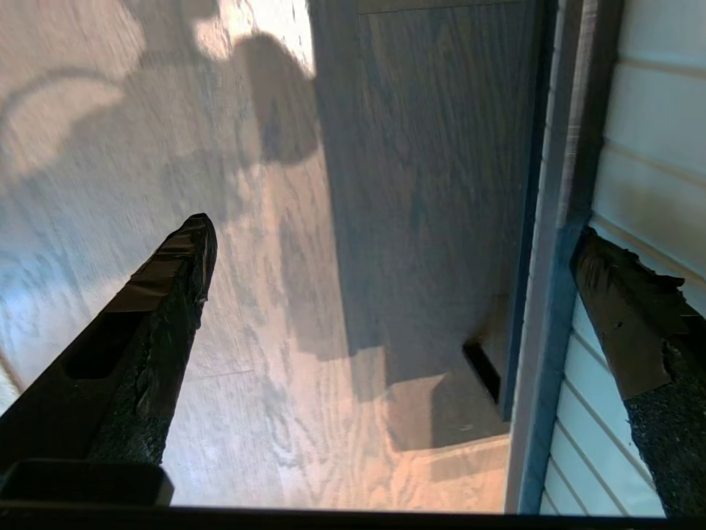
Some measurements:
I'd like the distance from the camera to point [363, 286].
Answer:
458 mm
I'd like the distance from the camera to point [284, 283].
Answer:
440 mm
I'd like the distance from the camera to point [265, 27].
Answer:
340 mm
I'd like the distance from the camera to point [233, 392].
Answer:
489 mm
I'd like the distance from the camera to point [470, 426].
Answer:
580 mm
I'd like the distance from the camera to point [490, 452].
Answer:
612 mm
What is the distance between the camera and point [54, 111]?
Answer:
340 mm
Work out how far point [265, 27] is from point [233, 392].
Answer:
342 mm
